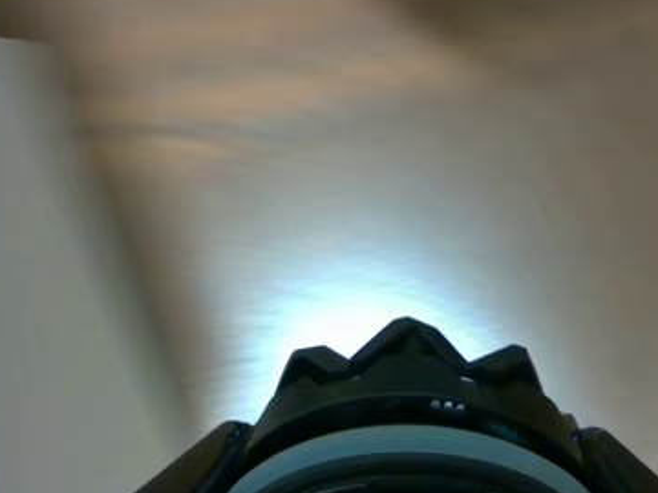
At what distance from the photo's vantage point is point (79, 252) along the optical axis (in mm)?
242

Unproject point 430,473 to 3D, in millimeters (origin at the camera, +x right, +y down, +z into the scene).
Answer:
(12, 26, 68)

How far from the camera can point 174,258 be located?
0.24 meters

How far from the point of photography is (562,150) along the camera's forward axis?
204mm

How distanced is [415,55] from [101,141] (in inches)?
4.70

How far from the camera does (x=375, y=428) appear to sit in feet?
0.23

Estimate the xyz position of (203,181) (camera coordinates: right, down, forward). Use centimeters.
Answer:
(-4.5, -2.4, 22.9)

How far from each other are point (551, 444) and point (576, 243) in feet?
0.52

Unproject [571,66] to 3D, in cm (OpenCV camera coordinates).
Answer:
(8.4, -6.3, 19.7)

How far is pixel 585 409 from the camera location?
0.23 meters

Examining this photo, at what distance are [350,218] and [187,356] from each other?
0.293ft

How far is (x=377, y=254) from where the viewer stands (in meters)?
0.23

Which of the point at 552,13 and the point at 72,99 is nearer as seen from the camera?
the point at 552,13

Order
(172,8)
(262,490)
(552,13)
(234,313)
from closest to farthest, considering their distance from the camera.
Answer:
(262,490)
(552,13)
(172,8)
(234,313)

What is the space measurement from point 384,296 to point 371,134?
0.204 ft

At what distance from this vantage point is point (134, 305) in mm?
247

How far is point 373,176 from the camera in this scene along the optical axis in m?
0.22

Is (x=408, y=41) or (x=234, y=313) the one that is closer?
(x=408, y=41)

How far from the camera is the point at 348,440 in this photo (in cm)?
7.1

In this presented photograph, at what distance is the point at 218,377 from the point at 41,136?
112mm

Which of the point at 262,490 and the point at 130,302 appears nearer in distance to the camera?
the point at 262,490

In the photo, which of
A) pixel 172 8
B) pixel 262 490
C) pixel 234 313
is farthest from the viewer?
pixel 234 313

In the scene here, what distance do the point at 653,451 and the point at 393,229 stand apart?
0.14 metres
